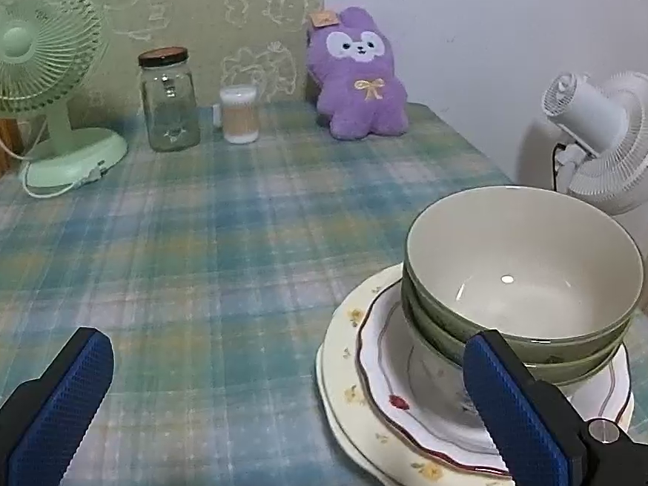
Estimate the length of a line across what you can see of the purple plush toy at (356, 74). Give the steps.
Physical size ≈ 11.6 cm
Edge pixels: (319, 84), (394, 66)
Size in the image = √((394 − 319)² + (84 − 66)²) = 77 px
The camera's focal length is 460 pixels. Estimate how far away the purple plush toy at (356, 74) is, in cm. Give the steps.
Distance from the camera = focal length × physical size ÷ size in the image = 460 × 11.6 ÷ 77 = 69.3 cm
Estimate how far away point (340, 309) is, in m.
0.301
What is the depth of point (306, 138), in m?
0.662
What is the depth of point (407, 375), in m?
0.246
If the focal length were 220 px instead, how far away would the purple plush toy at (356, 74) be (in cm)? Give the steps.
Distance from the camera = focal length × physical size ÷ size in the image = 220 × 11.6 ÷ 77 = 33.1 cm
